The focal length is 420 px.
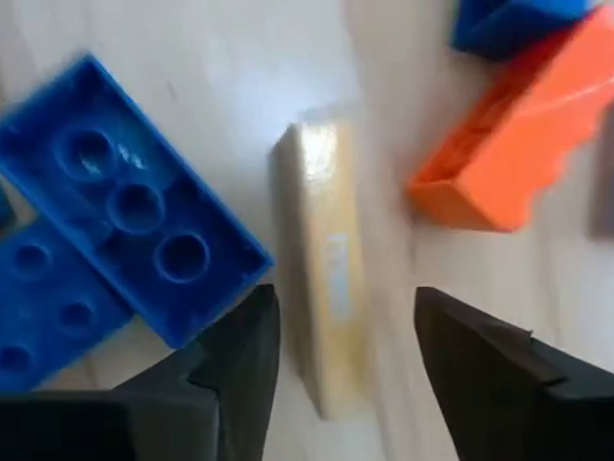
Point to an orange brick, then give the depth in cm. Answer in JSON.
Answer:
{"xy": [526, 115], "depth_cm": 10.7}

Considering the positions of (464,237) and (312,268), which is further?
(464,237)

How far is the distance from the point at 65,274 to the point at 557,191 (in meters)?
0.155

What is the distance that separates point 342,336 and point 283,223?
39 millimetres

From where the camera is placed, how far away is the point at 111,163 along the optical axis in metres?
0.097

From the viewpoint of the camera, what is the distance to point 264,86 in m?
0.125

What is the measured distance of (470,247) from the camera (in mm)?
140

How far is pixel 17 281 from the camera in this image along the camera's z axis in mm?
97

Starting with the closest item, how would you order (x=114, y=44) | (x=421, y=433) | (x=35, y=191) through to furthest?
1. (x=35, y=191)
2. (x=114, y=44)
3. (x=421, y=433)

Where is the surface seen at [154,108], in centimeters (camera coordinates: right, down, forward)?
(-4.4, -3.5, 11.9)

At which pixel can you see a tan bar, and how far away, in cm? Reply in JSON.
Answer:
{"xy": [326, 268], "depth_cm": 10.6}

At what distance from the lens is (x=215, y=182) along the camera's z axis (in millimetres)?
123

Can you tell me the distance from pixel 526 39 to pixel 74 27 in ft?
0.424

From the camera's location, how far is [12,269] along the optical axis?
0.096 metres

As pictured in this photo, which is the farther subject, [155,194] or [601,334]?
[601,334]

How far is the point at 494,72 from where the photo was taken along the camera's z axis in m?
0.138

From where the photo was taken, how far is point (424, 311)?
0.327 feet

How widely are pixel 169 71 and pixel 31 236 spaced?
5.8 cm

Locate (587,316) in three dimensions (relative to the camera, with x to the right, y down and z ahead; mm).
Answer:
(103, 32, 150)
